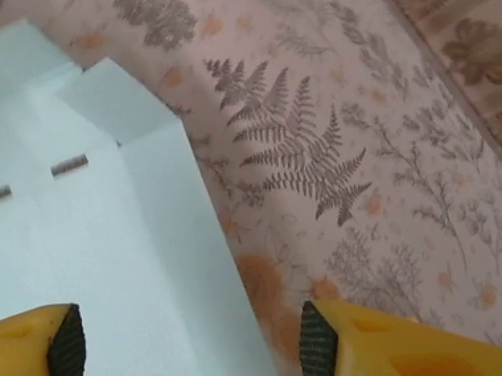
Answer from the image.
Operator: The pale blue paper box at (x=66, y=251) is on the left or the right of the end effector?
Robot: Left
Operator: What's the range from the camera to the pale blue paper box at (x=66, y=251)?
Robot: 269 millimeters
